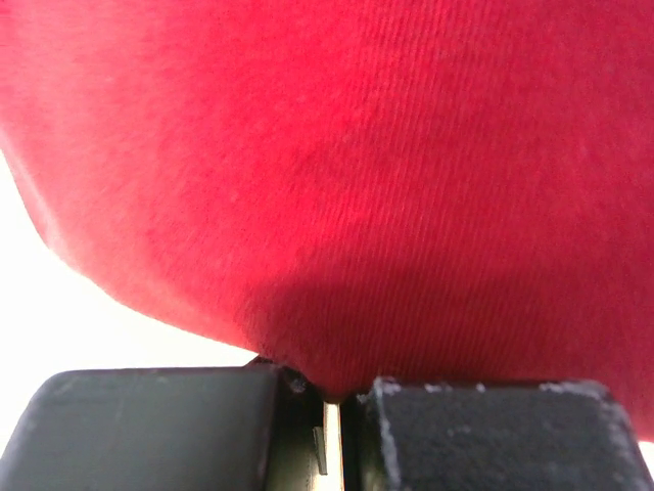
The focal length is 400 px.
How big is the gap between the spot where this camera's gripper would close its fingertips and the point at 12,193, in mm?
168

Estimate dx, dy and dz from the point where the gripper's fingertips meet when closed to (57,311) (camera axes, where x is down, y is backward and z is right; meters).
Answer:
(0.013, -0.059, -0.144)

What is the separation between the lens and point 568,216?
7.3 cm

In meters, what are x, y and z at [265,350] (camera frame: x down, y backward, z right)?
(0.021, -0.088, -0.015)

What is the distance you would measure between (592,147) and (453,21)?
33mm

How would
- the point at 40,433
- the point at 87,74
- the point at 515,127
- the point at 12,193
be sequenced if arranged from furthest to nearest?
the point at 12,193
the point at 87,74
the point at 515,127
the point at 40,433

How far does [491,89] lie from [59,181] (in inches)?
4.14

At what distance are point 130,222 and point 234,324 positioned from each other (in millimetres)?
35

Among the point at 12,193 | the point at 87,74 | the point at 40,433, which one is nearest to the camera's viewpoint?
the point at 40,433

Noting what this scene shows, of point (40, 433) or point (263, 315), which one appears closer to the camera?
point (40, 433)

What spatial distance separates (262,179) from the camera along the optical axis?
83 millimetres

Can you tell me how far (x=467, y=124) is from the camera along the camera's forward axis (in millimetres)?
71

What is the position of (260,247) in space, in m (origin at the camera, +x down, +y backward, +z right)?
(-0.001, -0.085, -0.016)

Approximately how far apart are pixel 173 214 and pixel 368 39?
5.5 centimetres

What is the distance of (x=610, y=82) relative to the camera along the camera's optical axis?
69 mm

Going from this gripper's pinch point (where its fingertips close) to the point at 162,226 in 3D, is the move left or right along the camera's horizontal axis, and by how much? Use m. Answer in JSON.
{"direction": "left", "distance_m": 0.038}

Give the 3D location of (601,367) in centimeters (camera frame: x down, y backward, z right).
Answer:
(2.2, -7.5, 5.0)

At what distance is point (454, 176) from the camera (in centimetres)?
7.3

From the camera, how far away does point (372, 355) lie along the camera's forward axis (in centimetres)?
8.0

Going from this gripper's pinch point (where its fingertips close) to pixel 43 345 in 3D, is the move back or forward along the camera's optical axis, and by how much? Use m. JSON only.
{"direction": "forward", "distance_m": 0.071}

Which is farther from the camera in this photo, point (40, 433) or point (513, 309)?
point (513, 309)

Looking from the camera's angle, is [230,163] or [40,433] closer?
[40,433]

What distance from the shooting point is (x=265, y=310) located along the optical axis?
0.087 metres

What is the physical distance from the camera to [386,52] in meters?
0.071

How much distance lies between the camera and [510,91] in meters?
0.070

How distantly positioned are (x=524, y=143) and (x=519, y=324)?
0.033 m
